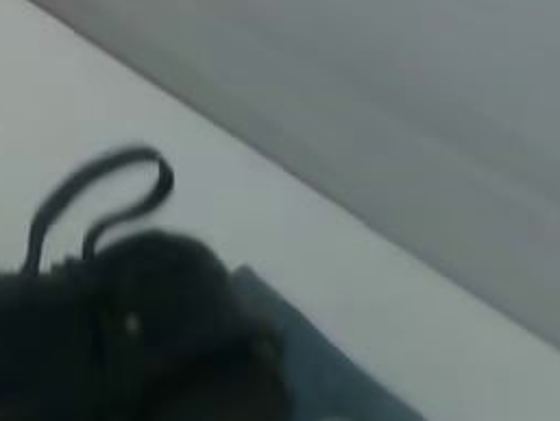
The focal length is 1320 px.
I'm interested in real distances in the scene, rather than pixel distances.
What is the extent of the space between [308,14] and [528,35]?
156 millimetres

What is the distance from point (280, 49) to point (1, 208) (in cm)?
20.1

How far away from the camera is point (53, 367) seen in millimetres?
411

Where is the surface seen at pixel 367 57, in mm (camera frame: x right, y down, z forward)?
(52, -90, 802)

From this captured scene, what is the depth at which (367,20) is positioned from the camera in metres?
0.78

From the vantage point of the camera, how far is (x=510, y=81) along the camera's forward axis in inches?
28.95

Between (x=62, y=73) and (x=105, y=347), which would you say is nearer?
(x=105, y=347)

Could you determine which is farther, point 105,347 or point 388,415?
point 388,415

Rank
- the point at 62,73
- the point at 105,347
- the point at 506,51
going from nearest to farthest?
the point at 105,347, the point at 506,51, the point at 62,73

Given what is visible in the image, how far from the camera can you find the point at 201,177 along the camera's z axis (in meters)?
0.84

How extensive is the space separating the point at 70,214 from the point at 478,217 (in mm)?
252

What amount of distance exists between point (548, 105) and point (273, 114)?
0.743 feet

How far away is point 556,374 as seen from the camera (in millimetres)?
751

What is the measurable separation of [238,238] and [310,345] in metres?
0.09

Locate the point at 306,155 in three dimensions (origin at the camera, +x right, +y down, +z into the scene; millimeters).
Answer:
(18, -37, 904)

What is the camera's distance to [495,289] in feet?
2.81

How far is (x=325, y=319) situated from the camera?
772mm

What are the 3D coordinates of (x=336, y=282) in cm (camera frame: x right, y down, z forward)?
(3.4, 4.3, 79.0)

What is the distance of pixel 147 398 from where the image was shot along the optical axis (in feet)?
1.38

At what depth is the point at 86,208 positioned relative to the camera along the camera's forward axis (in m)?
0.82

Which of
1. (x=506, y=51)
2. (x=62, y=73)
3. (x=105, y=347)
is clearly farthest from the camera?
(x=62, y=73)

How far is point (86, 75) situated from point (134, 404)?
1.652ft
